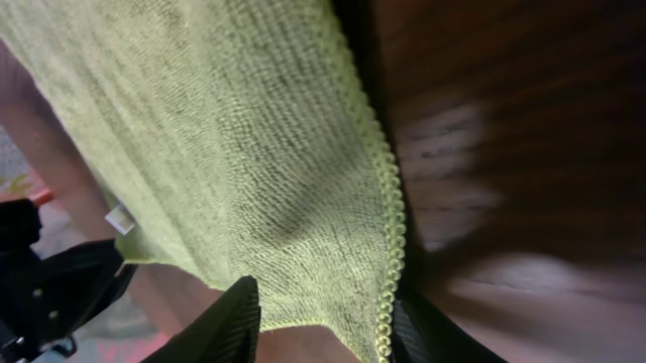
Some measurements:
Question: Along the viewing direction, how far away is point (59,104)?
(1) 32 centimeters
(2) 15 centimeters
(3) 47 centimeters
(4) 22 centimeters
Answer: (4)

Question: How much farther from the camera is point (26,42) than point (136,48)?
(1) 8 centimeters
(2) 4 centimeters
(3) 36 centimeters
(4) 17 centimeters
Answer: (1)

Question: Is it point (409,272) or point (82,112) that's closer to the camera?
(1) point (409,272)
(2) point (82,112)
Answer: (1)

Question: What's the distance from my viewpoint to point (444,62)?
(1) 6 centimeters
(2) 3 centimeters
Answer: (1)

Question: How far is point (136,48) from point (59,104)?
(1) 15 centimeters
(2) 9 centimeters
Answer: (1)

